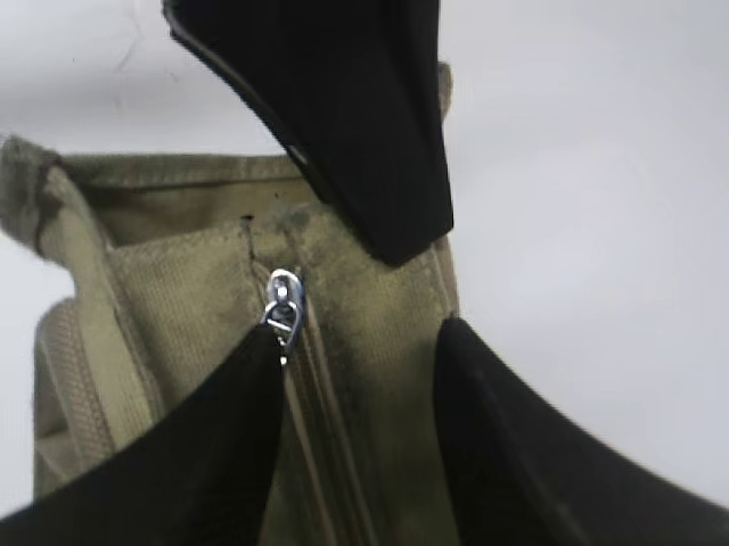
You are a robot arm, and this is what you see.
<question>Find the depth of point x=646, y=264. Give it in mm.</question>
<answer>approx. 355 millimeters</answer>
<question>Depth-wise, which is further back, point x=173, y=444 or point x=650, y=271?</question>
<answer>point x=650, y=271</answer>
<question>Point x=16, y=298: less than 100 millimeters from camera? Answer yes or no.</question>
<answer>no</answer>
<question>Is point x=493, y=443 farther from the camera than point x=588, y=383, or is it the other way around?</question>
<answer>point x=588, y=383</answer>
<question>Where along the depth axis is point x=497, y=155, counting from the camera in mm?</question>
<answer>approx. 354 millimeters</answer>
